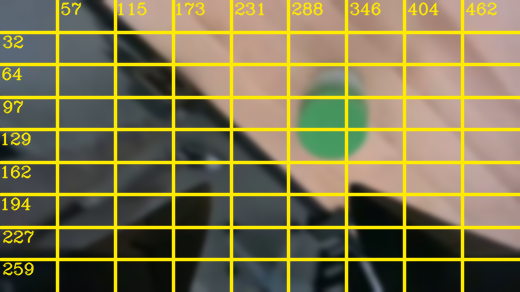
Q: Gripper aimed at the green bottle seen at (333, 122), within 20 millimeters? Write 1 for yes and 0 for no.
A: 0
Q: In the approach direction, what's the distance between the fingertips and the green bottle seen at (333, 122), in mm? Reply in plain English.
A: I'd say 61 millimeters.
